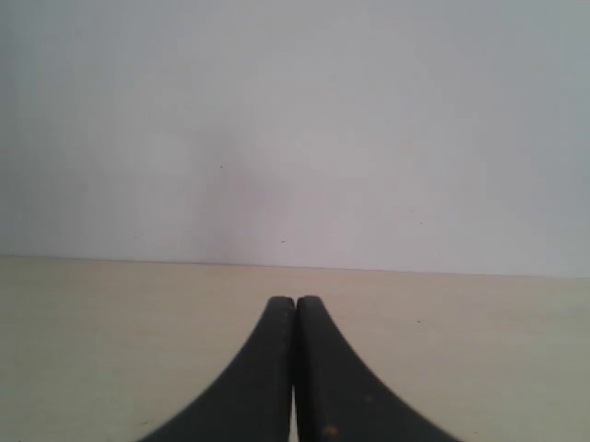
> Quick sanity check: point column 92, row 114 more than 200 cm out from the camera? Return a boolean.
false
> Report the depth value at point column 289, row 378. [centimetres] Reply in plain English.
In camera coordinates, point column 289, row 378 has a depth of 8.6 cm.
> Not the pixel distance, the real one: how far is point column 511, row 182 from point column 92, row 114? [centimetres] Reply in plain English.
The 3D distance between point column 511, row 182 and point column 92, row 114 comes to 61.8 cm.
> what depth is point column 120, row 301 at
[centimetres] Reply in plain English.
The range from the camera to point column 120, row 301 is 62.7 cm.
